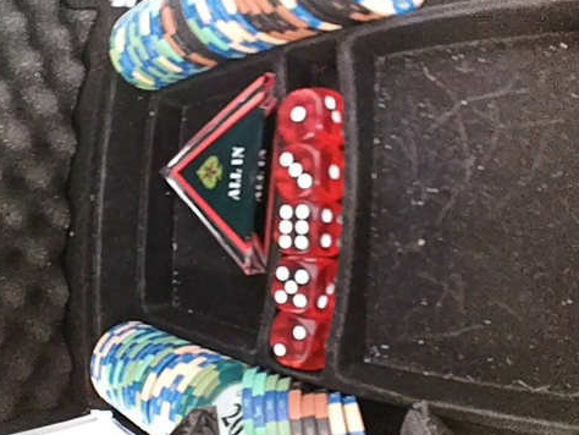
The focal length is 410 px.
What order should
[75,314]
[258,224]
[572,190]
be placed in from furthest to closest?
[75,314] > [258,224] > [572,190]

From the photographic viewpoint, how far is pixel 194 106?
0.172 meters

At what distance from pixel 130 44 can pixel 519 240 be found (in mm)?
154

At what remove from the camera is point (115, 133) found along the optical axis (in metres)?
0.162

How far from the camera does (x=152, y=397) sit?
12.2 cm

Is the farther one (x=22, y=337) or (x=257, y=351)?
(x=22, y=337)

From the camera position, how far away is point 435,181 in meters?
0.105

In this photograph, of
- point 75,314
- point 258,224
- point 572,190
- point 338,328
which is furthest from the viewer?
point 75,314

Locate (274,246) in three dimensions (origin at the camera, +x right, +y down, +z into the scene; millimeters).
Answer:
(-5, 9, 123)

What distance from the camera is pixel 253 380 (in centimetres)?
11.4

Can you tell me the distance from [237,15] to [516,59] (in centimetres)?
8.2

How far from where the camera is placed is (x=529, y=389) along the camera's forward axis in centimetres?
8.4

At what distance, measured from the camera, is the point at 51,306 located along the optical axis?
0.164 metres

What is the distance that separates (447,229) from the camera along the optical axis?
4.05 inches

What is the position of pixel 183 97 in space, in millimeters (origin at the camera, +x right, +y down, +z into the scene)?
(-46, -52, 168)

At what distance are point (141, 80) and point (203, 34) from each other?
4.9cm

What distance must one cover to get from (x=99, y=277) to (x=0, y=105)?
0.086 m

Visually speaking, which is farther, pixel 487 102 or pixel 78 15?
pixel 78 15

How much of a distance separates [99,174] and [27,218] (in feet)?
0.130

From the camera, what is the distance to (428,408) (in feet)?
0.285

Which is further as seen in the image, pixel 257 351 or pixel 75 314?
pixel 75 314

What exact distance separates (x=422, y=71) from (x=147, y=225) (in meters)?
0.124

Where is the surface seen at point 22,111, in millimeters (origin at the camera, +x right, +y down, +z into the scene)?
(-118, -46, 151)
